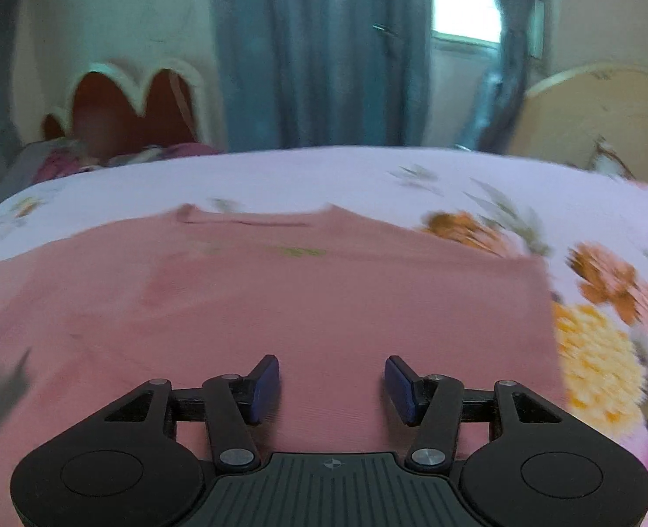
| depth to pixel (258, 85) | 114 centimetres |
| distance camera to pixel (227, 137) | 133 centimetres |
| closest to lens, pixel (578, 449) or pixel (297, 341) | pixel (578, 449) |
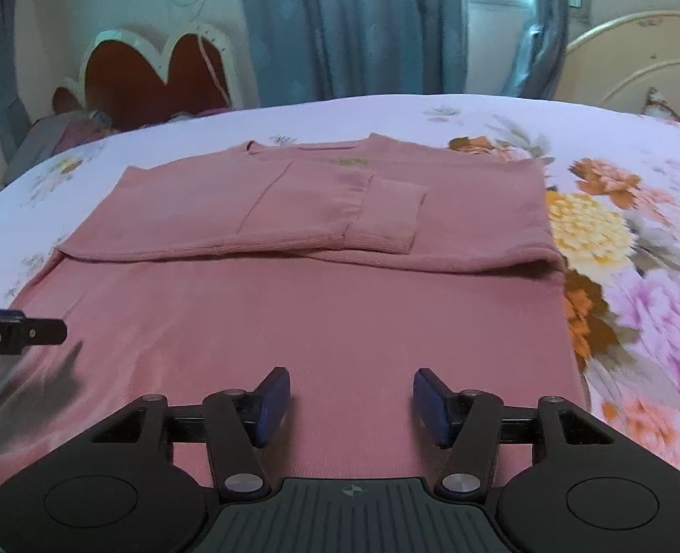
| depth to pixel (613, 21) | 84 centimetres |
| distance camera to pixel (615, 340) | 19 centimetres |
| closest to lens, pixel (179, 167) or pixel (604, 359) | pixel (604, 359) |
